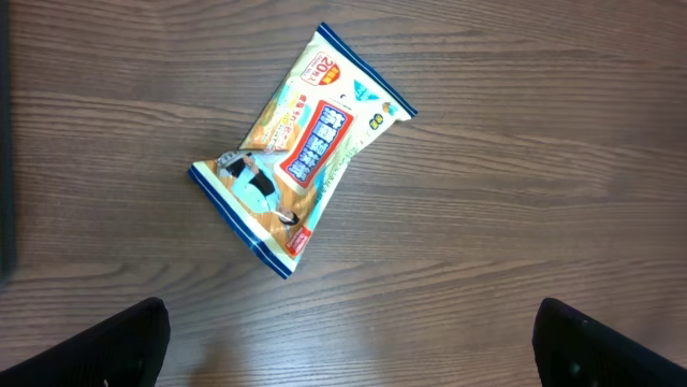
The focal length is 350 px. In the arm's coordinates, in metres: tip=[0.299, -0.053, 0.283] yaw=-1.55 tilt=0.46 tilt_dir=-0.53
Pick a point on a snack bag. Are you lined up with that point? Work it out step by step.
Snack bag: pixel (268, 183)
Where the gripper would land: (278, 212)
Offset right in the image ≈ -0.008 m
Offset up in the image ≈ 0.028 m
Image right, in the arm's axes = (cos(yaw), sin(yaw)) = (cos(-1.55), sin(-1.55)) = (0.021, -1.000)
Image up, in the arm's axes = (-sin(yaw), cos(yaw)) = (1.000, 0.021)
Move = offset right × image right + offset up × image up = -0.008 × (0.021, -1.000) + 0.028 × (1.000, 0.021) = (0.028, 0.009) m
New position = tip + move = (0.299, -0.053) + (0.028, 0.009) = (0.327, -0.044) m
Length of the move = √(0.028² + 0.009²) = 0.029 m
Lined up (within 0.02 m)? 0.029 ≥ 0.02, so no
